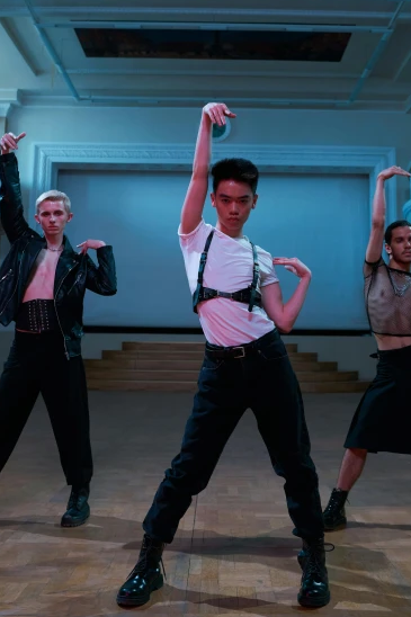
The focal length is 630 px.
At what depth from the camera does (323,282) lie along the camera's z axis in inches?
592

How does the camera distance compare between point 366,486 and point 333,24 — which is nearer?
point 366,486

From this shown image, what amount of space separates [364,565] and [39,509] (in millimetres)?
1782

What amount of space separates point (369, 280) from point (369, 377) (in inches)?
411

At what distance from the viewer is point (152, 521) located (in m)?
2.28

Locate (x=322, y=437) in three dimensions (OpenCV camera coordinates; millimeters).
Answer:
(1133, 1242, 6148)

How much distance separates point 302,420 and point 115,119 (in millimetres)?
13310

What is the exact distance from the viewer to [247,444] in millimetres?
5864

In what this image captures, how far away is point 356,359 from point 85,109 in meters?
8.30

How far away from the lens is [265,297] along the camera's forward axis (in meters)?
2.37

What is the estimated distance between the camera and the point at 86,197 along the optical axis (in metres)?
15.2

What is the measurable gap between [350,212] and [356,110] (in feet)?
7.76

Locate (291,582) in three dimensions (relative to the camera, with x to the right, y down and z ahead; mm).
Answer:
(324, 1036, 2435)

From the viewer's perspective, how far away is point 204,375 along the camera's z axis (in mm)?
2287

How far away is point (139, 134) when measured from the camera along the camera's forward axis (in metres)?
14.5

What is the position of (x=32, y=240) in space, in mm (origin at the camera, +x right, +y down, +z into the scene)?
(-894, -353, 3252)

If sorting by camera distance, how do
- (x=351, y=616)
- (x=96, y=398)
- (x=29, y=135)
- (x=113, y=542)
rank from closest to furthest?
(x=351, y=616)
(x=113, y=542)
(x=96, y=398)
(x=29, y=135)

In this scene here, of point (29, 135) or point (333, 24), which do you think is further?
point (29, 135)

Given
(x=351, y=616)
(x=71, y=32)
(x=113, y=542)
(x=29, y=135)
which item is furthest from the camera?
(x=29, y=135)

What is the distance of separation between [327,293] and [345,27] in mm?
6366

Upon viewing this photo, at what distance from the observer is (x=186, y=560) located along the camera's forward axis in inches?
106

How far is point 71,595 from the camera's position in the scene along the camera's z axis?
2.29 m
